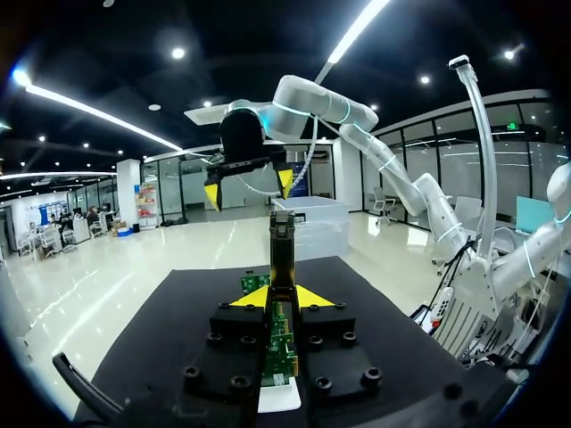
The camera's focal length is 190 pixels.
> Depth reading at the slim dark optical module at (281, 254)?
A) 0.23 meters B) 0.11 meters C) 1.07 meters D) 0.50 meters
B)
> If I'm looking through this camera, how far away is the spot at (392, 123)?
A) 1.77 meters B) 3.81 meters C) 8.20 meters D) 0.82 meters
B)
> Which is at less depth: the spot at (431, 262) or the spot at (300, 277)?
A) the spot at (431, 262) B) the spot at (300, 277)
B)
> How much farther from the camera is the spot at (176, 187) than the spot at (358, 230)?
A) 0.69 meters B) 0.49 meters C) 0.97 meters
C)
